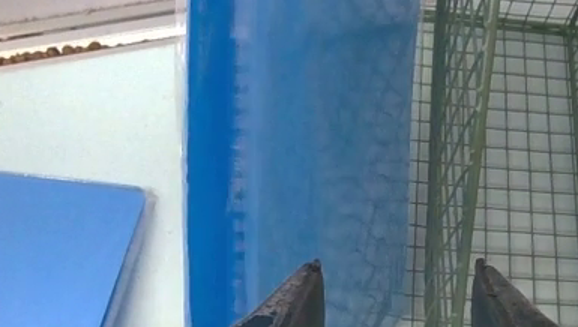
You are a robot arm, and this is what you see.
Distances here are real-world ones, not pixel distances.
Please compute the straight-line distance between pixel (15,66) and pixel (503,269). about 30.9 centimeters
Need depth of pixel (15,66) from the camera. about 42.2 centimeters
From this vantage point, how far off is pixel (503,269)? about 32.5 centimeters
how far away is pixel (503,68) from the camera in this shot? about 38.3 centimeters
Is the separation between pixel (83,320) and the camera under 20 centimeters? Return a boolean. false
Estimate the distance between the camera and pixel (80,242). about 35.0 centimeters
